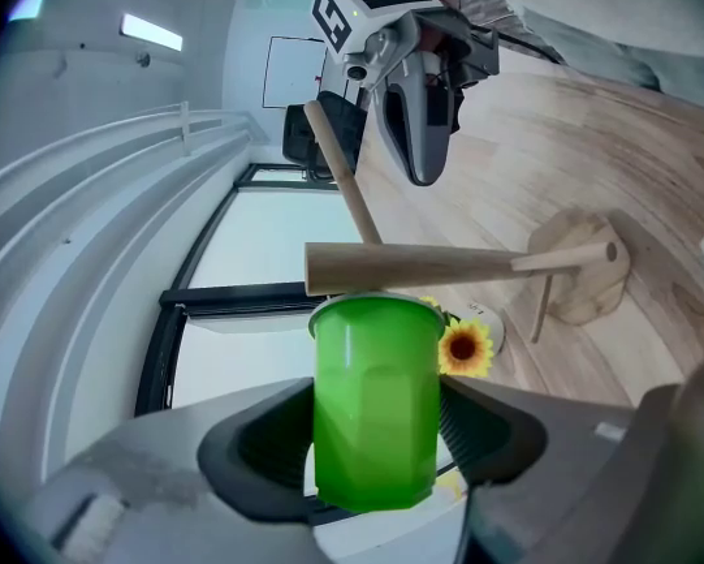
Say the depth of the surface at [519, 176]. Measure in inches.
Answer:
about 9.1 inches
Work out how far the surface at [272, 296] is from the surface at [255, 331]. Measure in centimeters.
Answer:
about 18.2 centimeters
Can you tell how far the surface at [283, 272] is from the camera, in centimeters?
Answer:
about 110.7 centimeters
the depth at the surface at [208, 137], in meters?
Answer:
about 1.407 meters
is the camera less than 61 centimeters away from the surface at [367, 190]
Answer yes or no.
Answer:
no
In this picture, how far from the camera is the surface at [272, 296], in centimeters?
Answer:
about 90.2 centimeters
